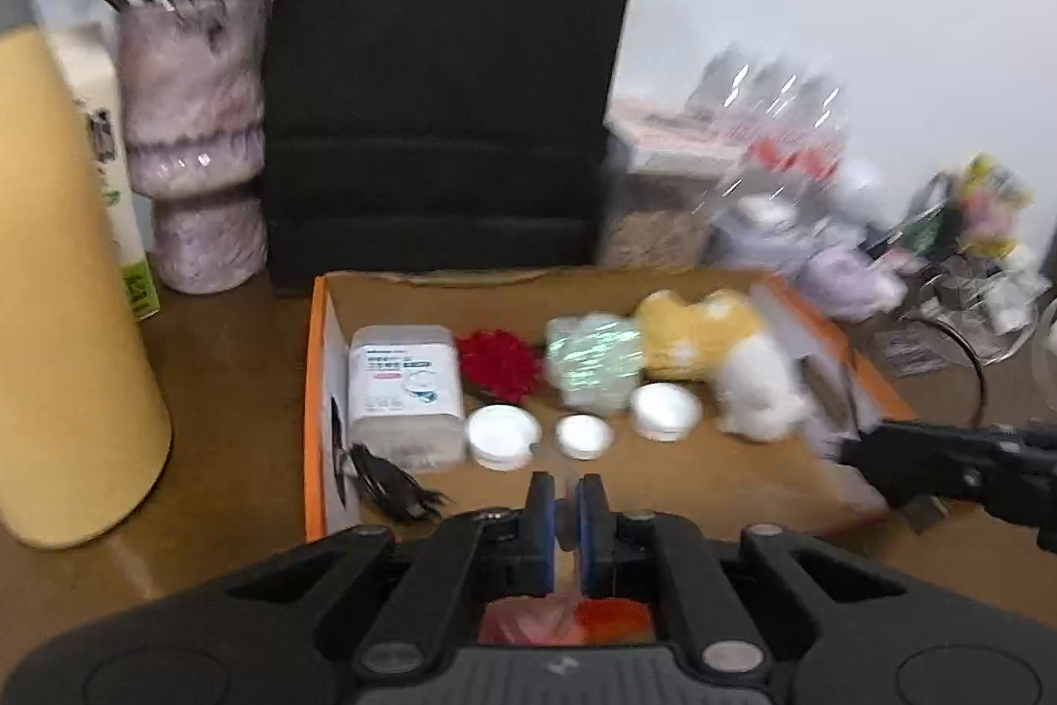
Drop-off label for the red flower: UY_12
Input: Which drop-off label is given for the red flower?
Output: UY_12
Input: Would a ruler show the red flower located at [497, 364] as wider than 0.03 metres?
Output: yes
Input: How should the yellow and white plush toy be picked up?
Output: Grip its soft body gently and lift it straight up.
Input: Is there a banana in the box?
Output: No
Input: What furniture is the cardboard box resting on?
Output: Table
